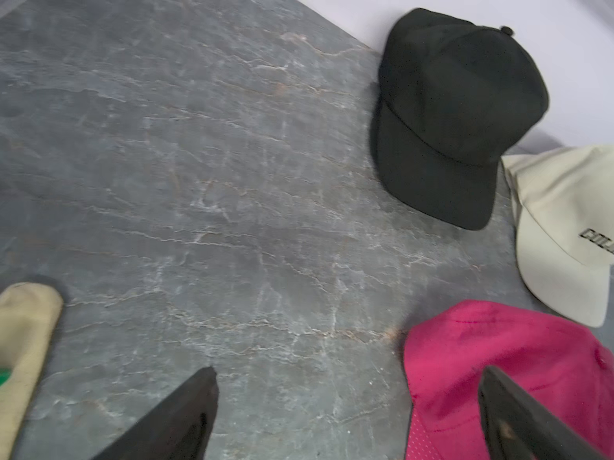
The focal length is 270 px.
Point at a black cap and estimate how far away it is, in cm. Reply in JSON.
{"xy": [462, 87], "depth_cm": 28.1}
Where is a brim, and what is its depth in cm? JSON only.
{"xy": [447, 189], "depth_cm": 31.1}
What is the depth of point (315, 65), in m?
0.344
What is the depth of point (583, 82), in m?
0.402
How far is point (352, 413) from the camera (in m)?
0.227
